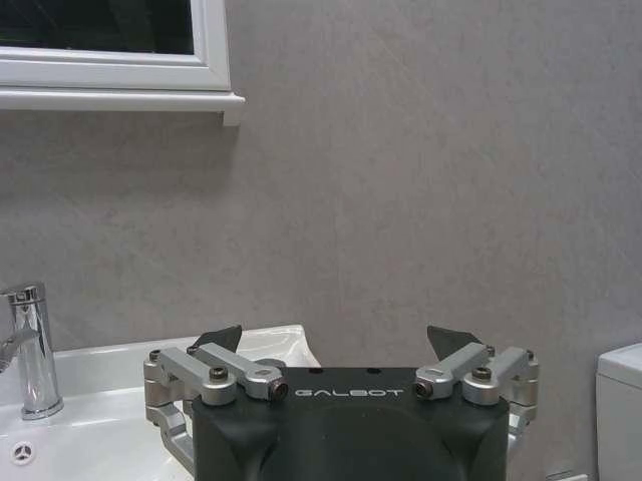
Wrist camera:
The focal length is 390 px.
Point x=349, y=43 or point x=558, y=136: which one is farther away from the camera? Tell me briefly.
Answer:
Of point x=349, y=43 and point x=558, y=136, the one with the larger depth is point x=558, y=136.
Need depth of point x=54, y=391 from the camera. Tell me briefly.
Answer:
The z-distance from the camera to point x=54, y=391 is 55.6 cm.
How much distance lies between point x=558, y=136 and point x=181, y=147, point to point? Tell me briefly.
Answer:
The straight-line distance between point x=558, y=136 and point x=181, y=147 is 78.3 cm.
Is point x=181, y=147 farther from the camera than point x=626, y=257? Yes or no?
Answer:
no
What's the distance to point x=419, y=202 from the camera position? Tell me briefly.
Answer:
The depth of point x=419, y=202 is 76.9 cm.
